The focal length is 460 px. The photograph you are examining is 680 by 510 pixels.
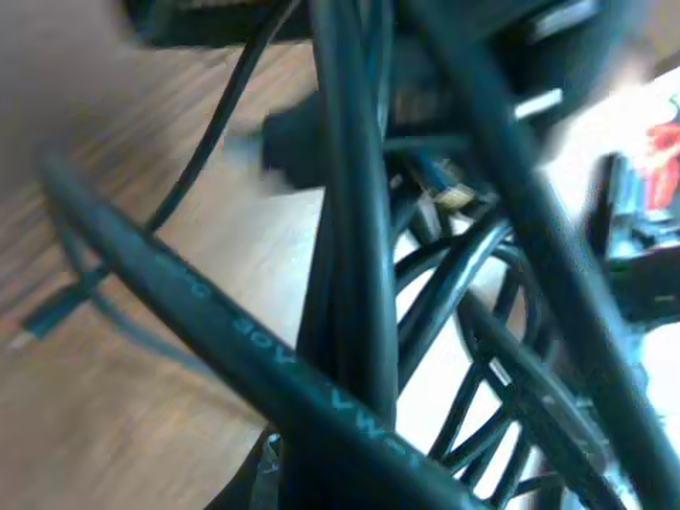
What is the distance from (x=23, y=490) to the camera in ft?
0.57

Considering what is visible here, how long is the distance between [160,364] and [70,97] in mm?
140

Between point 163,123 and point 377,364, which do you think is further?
point 163,123

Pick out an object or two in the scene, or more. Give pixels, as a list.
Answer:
- cables [359,228]

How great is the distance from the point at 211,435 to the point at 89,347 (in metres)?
0.07

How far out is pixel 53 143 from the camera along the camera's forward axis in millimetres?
216

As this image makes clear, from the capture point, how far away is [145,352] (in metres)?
0.21

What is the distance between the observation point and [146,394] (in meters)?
0.21

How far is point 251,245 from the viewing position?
0.26m

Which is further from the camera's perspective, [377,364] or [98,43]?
[98,43]

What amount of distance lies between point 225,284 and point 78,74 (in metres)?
0.13

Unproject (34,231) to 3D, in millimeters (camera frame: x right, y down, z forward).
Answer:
(-135, -10, 202)

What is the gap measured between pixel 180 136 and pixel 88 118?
0.148 feet

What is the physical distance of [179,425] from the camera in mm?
210

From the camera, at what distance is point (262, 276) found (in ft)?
0.83

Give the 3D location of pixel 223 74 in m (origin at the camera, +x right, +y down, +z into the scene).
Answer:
(-0.071, -0.110, 0.278)

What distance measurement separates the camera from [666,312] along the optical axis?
36.7cm

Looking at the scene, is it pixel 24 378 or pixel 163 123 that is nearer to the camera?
pixel 24 378
